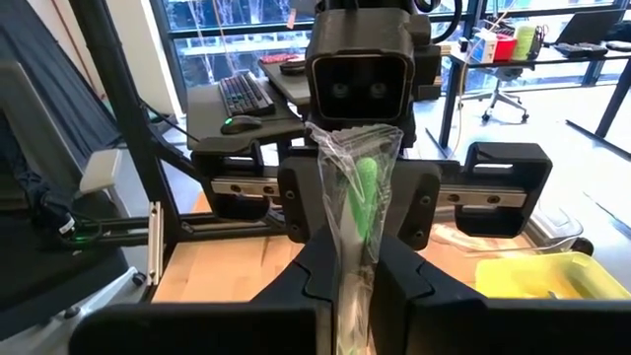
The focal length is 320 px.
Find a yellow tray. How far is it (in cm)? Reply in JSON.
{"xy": [564, 275], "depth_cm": 53.2}
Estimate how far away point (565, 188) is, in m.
2.209
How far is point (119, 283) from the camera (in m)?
1.501
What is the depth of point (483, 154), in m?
0.154
